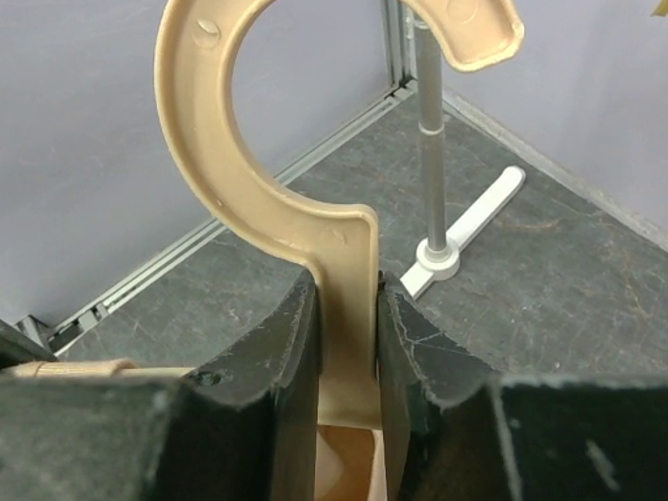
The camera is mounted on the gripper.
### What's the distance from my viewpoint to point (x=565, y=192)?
around 719mm

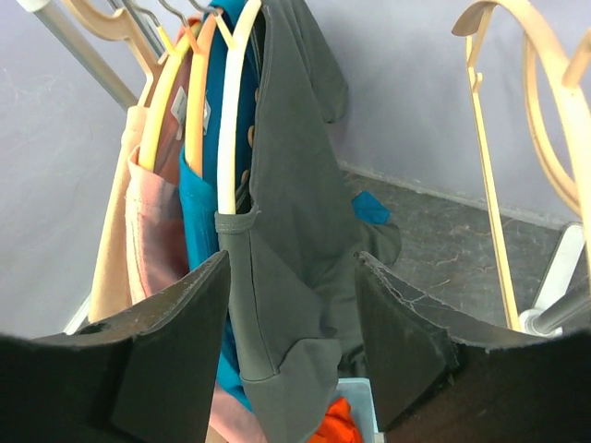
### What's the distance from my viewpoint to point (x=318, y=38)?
around 448mm

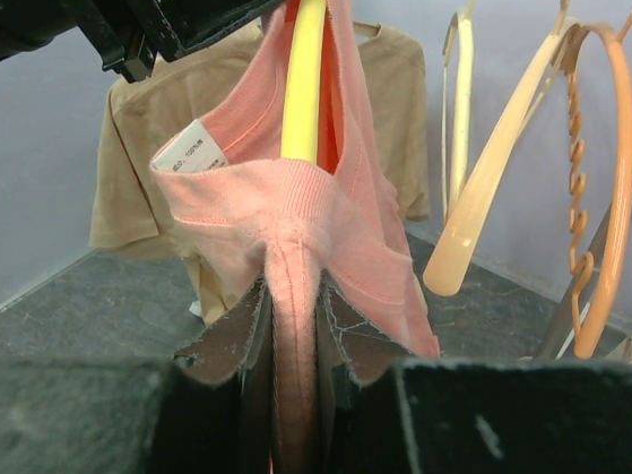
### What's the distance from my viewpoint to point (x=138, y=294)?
around 773mm

